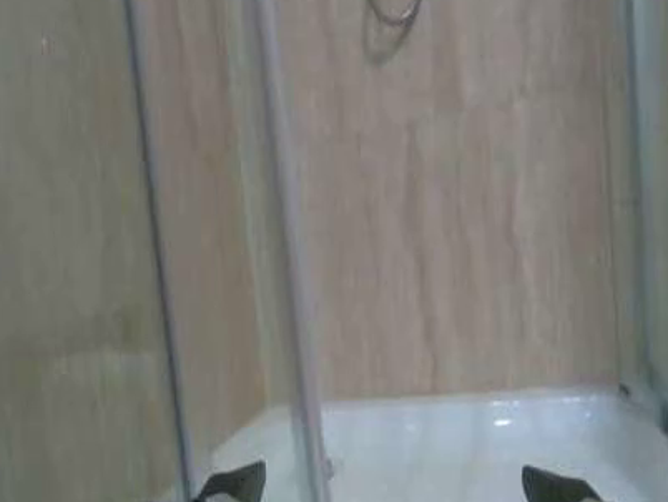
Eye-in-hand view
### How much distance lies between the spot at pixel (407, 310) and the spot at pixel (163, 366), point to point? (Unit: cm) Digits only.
81.5

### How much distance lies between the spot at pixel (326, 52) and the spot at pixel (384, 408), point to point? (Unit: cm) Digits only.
60.5

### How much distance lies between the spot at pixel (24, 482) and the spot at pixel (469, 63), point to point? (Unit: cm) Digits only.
95.5

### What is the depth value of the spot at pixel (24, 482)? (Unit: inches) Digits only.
20.4

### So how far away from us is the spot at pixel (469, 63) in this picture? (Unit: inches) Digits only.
44.6

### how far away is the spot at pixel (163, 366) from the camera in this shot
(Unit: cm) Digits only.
43.5

